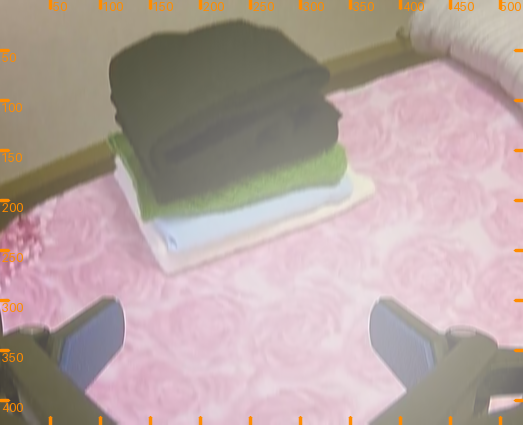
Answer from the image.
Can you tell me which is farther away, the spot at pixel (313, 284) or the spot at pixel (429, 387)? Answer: It would be the spot at pixel (313, 284).
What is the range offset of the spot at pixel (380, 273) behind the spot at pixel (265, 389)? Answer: Around 8.0 centimetres deeper.
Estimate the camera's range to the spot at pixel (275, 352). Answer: Roughly 52.4 centimetres.
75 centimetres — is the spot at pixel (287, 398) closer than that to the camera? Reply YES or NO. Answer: YES
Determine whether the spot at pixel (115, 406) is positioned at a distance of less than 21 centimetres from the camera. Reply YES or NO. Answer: NO
